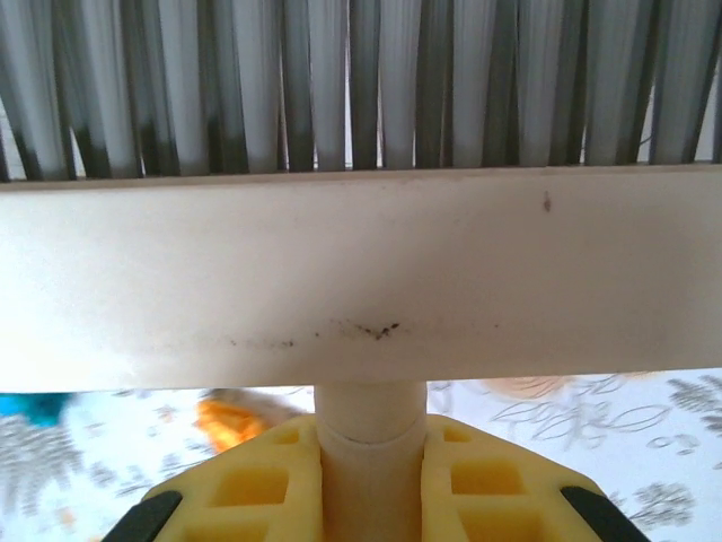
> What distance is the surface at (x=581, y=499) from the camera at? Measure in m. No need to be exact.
0.06 meters
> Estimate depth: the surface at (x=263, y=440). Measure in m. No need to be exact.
0.08 meters
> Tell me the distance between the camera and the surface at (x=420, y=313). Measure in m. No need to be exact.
0.06 meters
